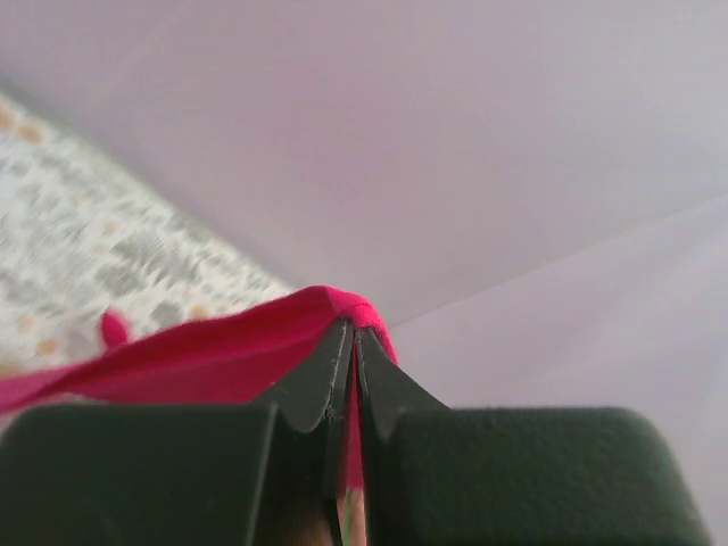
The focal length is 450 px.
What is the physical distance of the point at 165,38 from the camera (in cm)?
58.6

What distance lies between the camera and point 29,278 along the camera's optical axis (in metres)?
0.552

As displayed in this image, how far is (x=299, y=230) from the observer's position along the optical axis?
34.18 inches

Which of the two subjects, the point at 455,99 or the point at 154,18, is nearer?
the point at 154,18

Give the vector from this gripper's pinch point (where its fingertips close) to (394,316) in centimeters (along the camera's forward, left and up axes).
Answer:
(97.8, -10.0, -8.2)

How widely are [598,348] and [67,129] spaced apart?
1000 mm

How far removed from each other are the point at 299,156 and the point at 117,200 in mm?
303

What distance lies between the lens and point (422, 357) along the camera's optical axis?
1089 millimetres

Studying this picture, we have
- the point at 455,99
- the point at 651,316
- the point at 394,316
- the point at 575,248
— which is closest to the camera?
the point at 455,99

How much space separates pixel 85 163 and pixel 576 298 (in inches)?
37.29

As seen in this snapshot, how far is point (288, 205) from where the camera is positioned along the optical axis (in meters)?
0.818

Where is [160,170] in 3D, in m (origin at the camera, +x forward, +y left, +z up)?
(0.741, 0.324, 0.179)

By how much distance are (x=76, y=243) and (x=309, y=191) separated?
373 millimetres

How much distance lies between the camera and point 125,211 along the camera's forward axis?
721 mm

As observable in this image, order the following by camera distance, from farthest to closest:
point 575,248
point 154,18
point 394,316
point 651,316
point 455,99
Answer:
1. point 394,316
2. point 575,248
3. point 651,316
4. point 455,99
5. point 154,18

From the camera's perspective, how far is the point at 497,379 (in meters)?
0.951

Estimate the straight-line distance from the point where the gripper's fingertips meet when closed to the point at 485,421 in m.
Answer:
0.117

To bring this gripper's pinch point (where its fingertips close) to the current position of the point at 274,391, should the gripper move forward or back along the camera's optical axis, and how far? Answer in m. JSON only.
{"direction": "back", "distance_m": 0.063}

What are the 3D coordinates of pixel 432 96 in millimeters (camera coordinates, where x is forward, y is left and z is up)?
(680, -119, 277)

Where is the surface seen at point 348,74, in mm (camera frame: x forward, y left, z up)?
(643, 9, 293)

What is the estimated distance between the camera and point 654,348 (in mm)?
806

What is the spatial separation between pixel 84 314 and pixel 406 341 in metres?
0.747

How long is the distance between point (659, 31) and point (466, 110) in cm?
28.5

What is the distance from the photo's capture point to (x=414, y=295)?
1.063 metres

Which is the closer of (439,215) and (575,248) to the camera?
(439,215)

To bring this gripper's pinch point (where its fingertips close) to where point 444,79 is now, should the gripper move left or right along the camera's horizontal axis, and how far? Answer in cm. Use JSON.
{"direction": "right", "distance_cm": 13.4}
